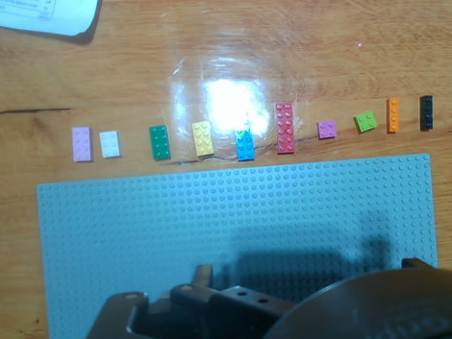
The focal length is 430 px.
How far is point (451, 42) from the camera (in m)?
0.424
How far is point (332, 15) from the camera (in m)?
0.424
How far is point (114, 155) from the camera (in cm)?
42.1
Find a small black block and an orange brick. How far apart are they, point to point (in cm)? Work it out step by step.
Small black block: pixel (426, 99), depth ~ 41.5 cm
Orange brick: pixel (392, 102), depth ~ 41.5 cm
Difference in the image plane ~ 3.2 cm
Depth difference = 41.5 - 41.5 = 0.0 cm
Straight-line distance = sqrt(difference in the image plane**2 + depth difference**2) = sqrt(3.2**2 + 0.0**2) = 3.2 cm
